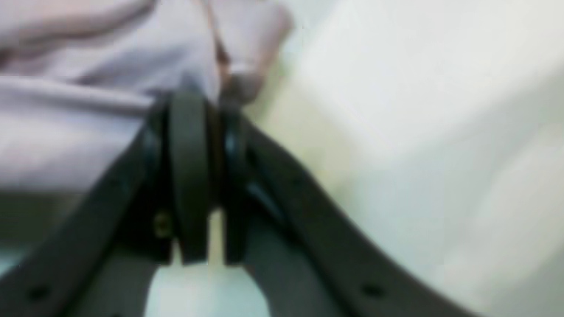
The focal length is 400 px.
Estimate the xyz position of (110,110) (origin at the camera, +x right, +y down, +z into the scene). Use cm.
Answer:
(-6.0, -1.7, 13.4)

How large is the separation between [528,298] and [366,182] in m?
0.099

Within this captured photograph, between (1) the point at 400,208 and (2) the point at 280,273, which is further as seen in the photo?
(1) the point at 400,208

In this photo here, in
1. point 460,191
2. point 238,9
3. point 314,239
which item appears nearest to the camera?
point 314,239

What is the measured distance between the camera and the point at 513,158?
0.214 metres

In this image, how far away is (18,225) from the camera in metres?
0.141

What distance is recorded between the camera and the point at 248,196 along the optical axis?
90 millimetres

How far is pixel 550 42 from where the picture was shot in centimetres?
22.0

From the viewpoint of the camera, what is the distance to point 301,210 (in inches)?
3.04

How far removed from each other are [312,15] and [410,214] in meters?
0.101

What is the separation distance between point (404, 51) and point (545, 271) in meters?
0.125

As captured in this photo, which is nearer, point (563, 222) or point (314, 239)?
point (314, 239)

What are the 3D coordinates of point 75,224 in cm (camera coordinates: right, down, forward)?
(-3.7, 1.2, 6.8)

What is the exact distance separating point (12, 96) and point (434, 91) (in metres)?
0.180

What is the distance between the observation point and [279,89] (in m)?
0.181

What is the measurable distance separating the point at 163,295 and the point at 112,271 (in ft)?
0.362

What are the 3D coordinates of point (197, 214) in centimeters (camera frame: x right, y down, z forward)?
(-2.0, 1.3, 9.4)

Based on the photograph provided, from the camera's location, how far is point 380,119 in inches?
7.65

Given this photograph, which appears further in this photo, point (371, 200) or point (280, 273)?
point (371, 200)

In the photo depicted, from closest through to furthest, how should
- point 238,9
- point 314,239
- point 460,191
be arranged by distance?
point 314,239 < point 238,9 < point 460,191

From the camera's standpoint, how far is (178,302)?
16.9 cm

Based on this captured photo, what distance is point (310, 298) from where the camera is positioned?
0.068 meters
